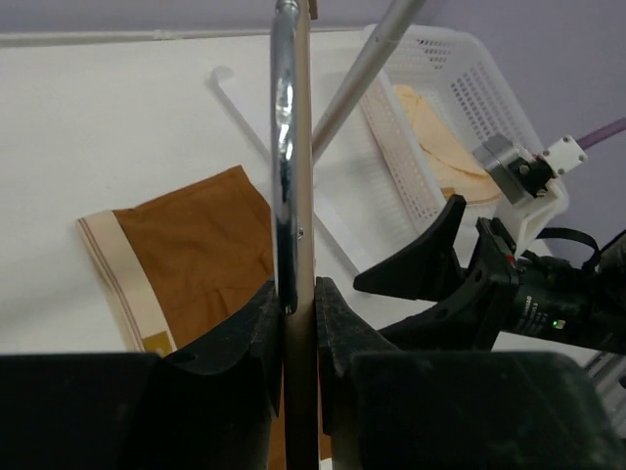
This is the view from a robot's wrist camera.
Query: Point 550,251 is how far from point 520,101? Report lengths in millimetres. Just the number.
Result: 280
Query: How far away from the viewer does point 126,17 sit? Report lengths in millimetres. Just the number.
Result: 506
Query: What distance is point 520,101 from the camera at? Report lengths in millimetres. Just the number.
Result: 697
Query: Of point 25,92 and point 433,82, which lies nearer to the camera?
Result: point 25,92
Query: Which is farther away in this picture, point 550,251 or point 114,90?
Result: point 550,251
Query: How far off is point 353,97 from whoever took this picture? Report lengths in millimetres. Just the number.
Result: 365
